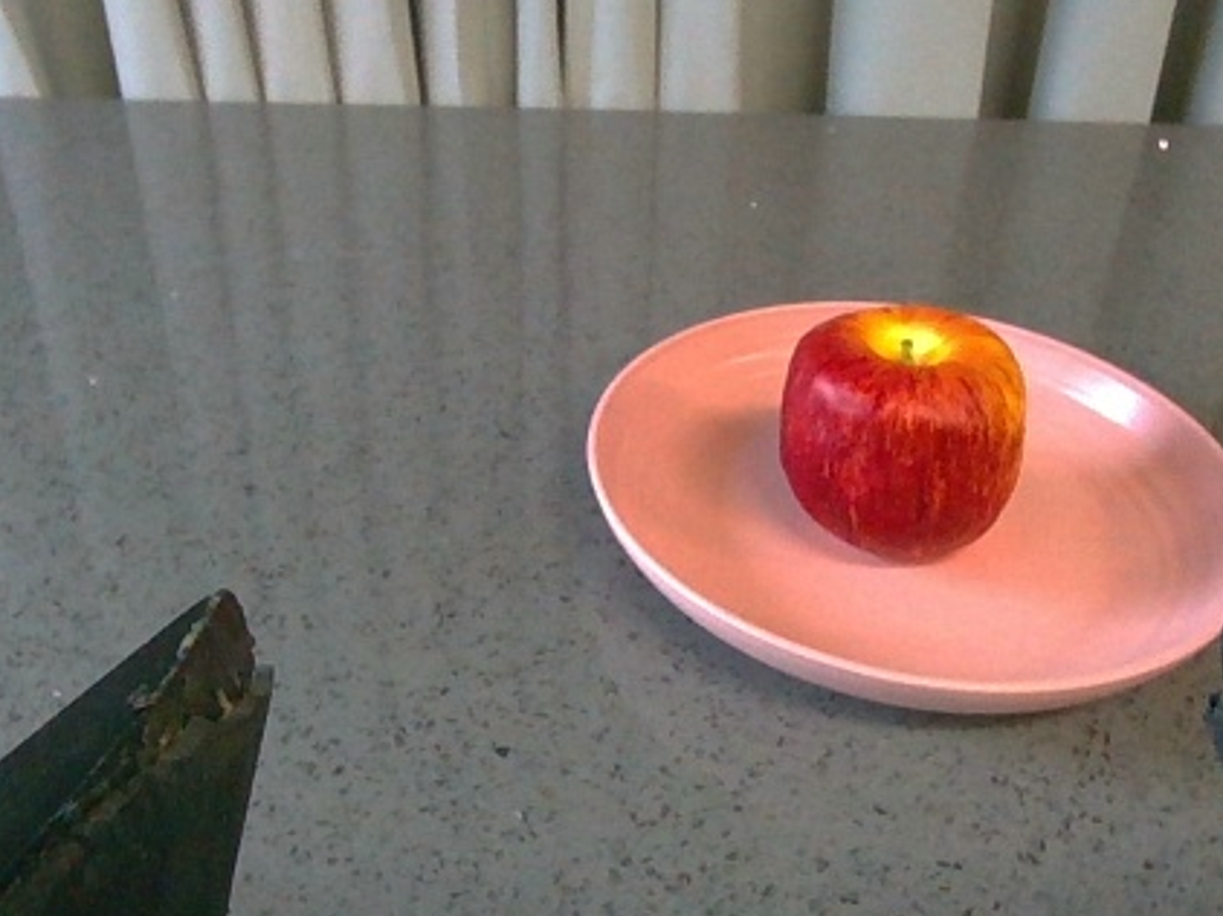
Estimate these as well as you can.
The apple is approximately 6.6 cm in width.
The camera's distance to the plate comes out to 33.2 cm.
